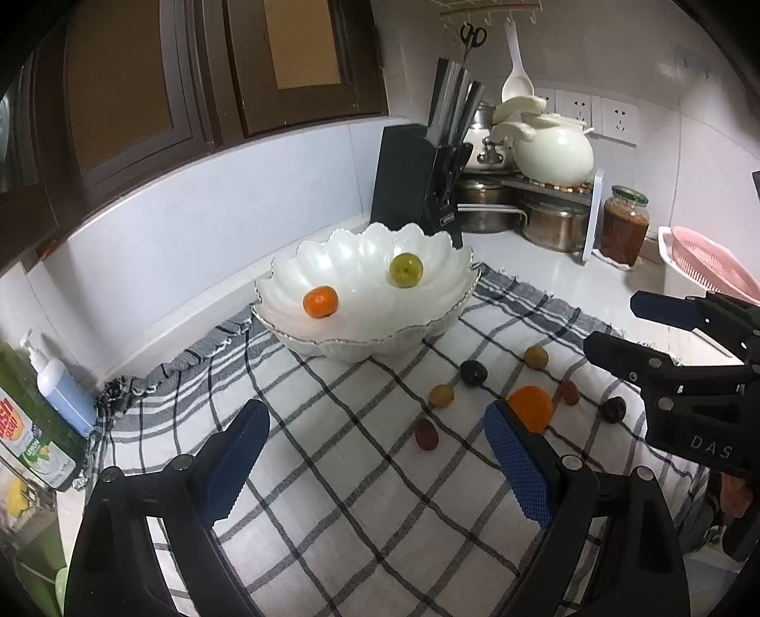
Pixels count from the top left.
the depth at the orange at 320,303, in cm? The depth is 36.9 cm.
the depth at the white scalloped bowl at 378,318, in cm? The depth is 37.6 cm.
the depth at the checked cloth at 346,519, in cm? The depth is 19.3 cm.
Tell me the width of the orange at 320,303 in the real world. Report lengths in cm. Best guess: 4.6 cm.
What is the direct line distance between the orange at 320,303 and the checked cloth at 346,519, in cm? I'd say 25.7 cm.
